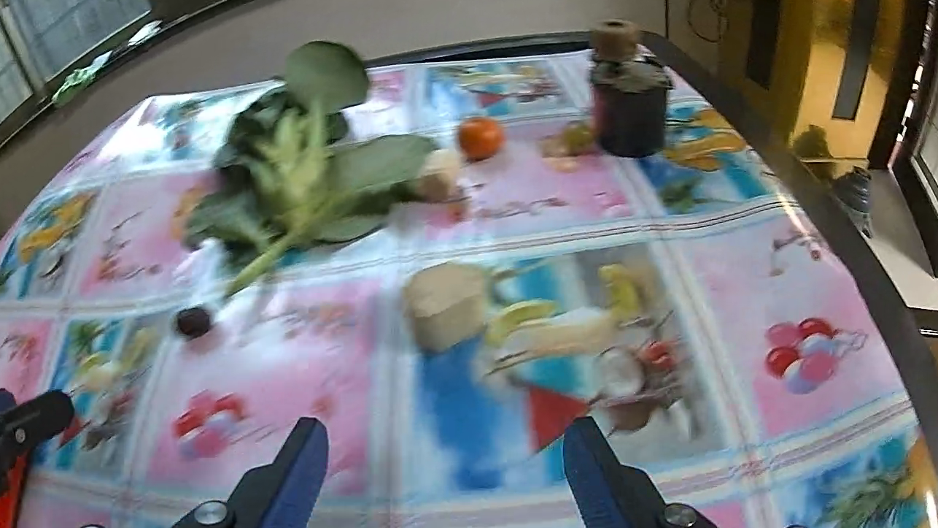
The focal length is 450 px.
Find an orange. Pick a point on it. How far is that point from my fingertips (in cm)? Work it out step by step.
Where the fingertips would meet: at (447, 436), depth ≈ 12.9 cm
Orange: at (478, 136), depth ≈ 27.9 cm
Forward = object depth − fingertip depth = 27.9 − 12.9 = 15.0 cm
Right of the fingertips ≈ 2.2 cm
Down from the fingertips ≈ -15.2 cm
Total distance = √(forward² + right² + down²) = √(15.0² + 2.2² + (-15.2)²) = 21.5 cm
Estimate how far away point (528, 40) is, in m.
0.435
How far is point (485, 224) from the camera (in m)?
0.249
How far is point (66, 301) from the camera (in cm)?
26.8
